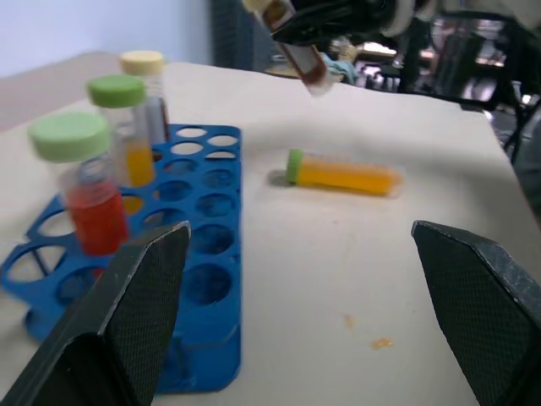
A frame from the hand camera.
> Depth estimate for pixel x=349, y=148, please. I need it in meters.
Its depth is about 0.399 m.
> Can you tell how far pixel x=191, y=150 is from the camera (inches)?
Estimated at 12.6 in.
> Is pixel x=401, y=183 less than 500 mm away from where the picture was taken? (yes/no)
yes
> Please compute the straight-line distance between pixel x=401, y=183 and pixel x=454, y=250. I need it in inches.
10.9 in
